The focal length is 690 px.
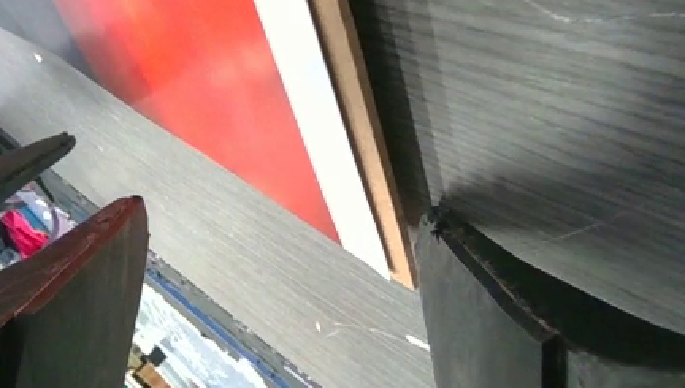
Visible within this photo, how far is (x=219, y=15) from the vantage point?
0.461 feet

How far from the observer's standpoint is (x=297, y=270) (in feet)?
0.855

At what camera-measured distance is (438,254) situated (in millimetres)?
130

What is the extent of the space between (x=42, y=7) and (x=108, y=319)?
16.1cm

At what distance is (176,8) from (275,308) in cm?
20.4

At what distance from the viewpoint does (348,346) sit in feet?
0.944

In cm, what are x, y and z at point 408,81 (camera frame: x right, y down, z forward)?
(1.2, -2.1, 12.5)

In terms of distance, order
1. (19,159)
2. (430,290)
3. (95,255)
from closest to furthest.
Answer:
(95,255) → (430,290) → (19,159)

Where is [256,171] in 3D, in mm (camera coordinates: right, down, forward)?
(-24, -6, 190)

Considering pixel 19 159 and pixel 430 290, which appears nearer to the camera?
pixel 430 290

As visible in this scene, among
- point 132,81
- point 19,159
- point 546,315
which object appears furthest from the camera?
point 19,159

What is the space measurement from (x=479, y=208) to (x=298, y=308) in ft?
0.571

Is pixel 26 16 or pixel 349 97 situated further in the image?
pixel 26 16

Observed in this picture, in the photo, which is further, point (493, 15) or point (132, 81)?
point (132, 81)

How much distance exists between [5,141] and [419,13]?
0.633 metres

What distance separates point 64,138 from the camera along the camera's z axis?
288 millimetres

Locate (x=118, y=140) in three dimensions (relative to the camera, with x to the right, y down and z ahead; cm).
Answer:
(-10.8, -2.6, 32.3)

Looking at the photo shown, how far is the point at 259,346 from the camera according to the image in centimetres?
43.9

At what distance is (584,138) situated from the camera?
0.343 ft

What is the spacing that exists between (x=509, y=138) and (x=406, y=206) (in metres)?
0.046

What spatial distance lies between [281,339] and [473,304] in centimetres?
27.8

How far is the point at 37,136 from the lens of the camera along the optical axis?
20.00 inches

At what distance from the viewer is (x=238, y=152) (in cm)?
19.1
